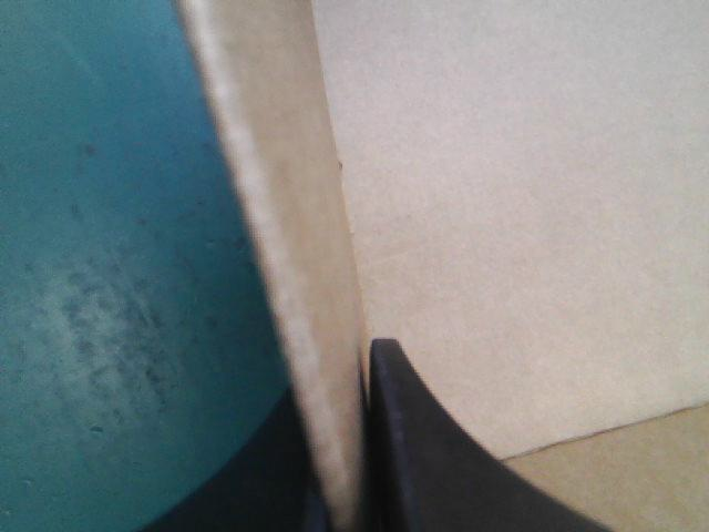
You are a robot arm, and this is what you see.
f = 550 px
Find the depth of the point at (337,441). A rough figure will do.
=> roughly 81 mm
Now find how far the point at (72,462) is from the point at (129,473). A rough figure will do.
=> roughly 19 mm
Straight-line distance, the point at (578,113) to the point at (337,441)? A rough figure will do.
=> roughly 140 mm
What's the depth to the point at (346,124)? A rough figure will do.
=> roughly 172 mm
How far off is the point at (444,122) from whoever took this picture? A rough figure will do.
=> roughly 174 mm
